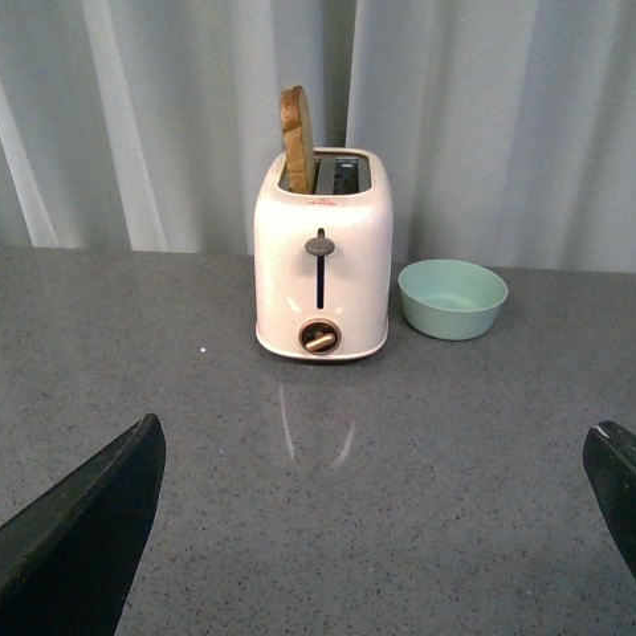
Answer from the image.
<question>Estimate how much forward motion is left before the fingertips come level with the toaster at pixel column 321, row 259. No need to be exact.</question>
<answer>Still 34 cm.</answer>
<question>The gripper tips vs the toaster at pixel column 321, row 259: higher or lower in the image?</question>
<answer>In the image, the gripper tips appear lower than the toaster at pixel column 321, row 259.</answer>
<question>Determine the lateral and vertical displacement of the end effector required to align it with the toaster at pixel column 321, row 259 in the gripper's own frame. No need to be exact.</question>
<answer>Shift 1 cm left and 11 cm down.</answer>
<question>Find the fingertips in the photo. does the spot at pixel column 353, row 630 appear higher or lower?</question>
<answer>In the photo, the spot at pixel column 353, row 630 appears lower than the fingertips.</answer>
